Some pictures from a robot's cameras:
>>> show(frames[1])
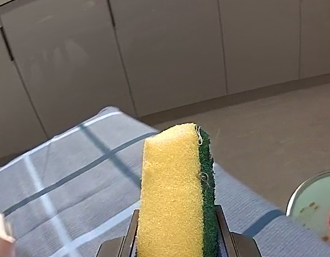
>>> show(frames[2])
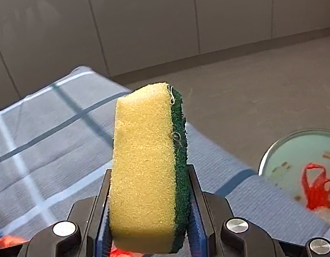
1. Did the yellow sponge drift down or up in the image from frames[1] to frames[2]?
Up.
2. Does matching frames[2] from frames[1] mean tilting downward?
Yes.
